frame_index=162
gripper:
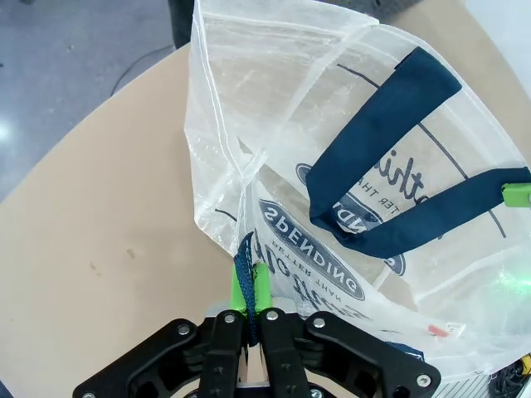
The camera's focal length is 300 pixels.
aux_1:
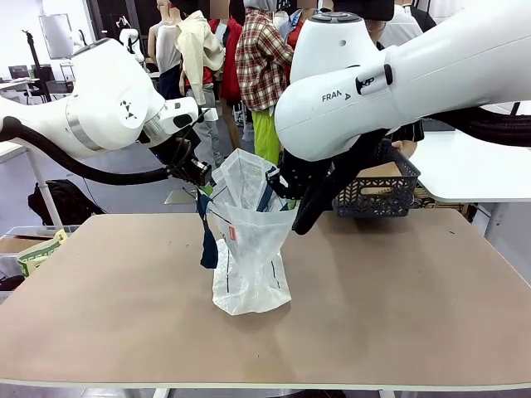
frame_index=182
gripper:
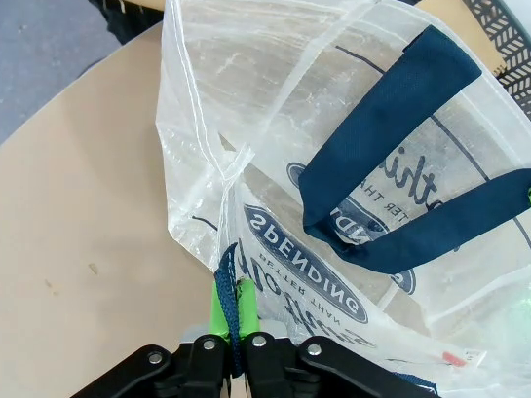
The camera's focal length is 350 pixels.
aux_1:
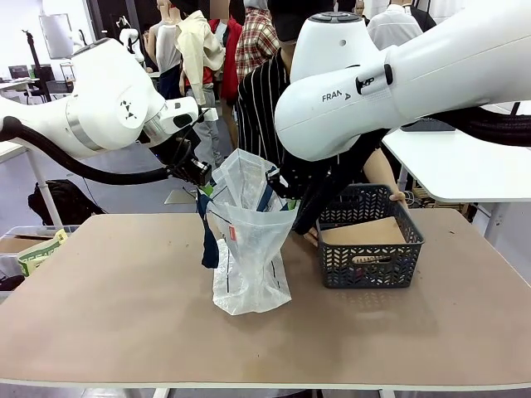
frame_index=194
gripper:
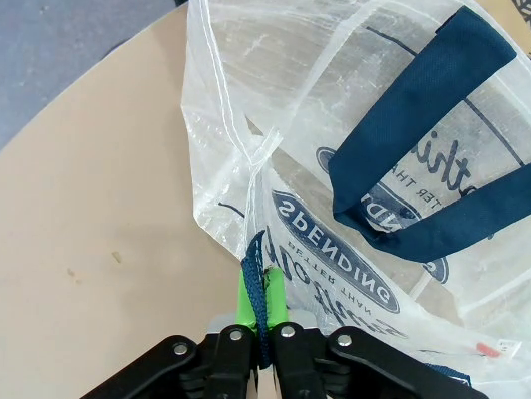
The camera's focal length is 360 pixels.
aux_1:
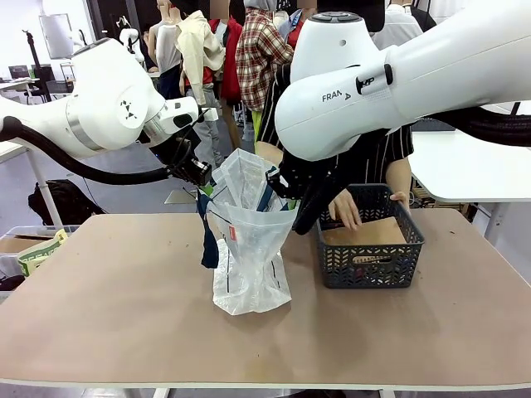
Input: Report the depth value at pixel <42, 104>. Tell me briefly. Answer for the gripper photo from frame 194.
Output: Close to 122.3 centimetres.
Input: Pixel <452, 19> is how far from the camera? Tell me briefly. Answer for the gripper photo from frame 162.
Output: Somewhere near 45.3 centimetres.
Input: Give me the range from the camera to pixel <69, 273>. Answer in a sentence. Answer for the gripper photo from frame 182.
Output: It's 32.9 centimetres away.
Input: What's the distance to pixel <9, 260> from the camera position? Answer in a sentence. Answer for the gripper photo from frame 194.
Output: It's 33.7 centimetres away.
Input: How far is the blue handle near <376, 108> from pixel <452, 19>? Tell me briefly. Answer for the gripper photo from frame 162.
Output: Just about 52.5 centimetres.
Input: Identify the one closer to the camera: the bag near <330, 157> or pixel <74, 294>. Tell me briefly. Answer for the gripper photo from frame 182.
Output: The bag near <330, 157>, I think.
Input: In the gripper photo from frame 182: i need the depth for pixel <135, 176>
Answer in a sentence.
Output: The camera is 35.2 centimetres from pixel <135, 176>.
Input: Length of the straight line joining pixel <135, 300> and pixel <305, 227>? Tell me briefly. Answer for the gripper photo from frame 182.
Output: Around 19.5 centimetres, point to point.
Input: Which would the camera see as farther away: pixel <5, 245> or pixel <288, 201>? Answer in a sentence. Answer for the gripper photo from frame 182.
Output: Pixel <5, 245> is deeper.
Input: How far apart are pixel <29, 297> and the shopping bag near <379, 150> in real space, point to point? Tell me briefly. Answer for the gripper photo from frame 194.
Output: Looks like 38.2 centimetres.
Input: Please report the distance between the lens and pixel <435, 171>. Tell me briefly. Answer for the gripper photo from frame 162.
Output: Depth: 19.1 centimetres.
